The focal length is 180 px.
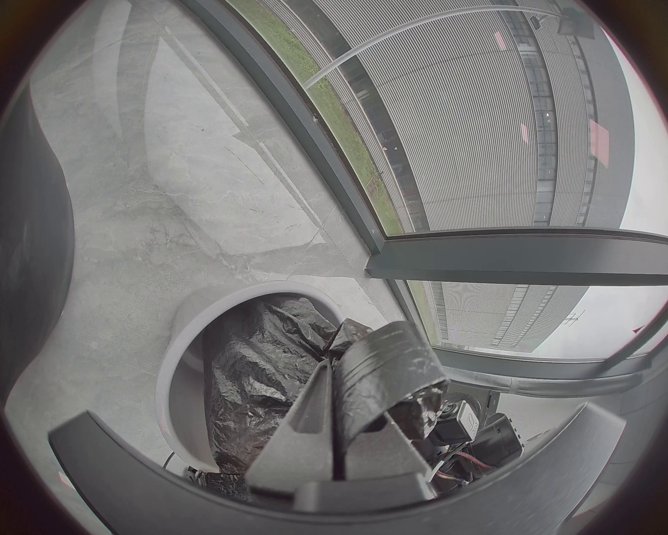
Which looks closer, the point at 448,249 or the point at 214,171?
the point at 214,171

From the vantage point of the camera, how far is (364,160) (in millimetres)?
467

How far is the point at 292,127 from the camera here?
361mm

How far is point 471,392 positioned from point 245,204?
1.977 m

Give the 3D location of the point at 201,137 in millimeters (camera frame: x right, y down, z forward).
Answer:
(-236, -233, 228)

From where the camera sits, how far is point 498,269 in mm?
367

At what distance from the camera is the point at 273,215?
0.361 metres

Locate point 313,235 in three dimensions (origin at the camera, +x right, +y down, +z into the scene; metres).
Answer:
(-0.052, -0.083, 0.448)

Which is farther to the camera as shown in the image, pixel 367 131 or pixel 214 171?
pixel 367 131

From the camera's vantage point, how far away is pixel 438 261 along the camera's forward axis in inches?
18.86

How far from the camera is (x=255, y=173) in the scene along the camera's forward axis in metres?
0.319

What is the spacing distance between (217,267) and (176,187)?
0.522 feet

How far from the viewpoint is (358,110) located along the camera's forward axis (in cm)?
35.5

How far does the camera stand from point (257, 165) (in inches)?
12.57

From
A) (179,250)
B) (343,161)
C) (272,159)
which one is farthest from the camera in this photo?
(343,161)

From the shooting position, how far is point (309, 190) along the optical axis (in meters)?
0.427

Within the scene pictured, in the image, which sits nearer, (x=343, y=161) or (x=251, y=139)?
(x=251, y=139)

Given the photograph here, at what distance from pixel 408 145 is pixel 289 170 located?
312 mm

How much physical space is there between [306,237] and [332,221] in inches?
4.29

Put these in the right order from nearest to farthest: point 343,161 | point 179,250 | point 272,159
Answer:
point 179,250
point 272,159
point 343,161

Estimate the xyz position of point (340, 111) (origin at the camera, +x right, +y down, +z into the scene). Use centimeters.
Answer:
(1.7, -40.2, 37.2)

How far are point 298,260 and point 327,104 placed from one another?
1.352 ft

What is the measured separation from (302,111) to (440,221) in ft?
1.671
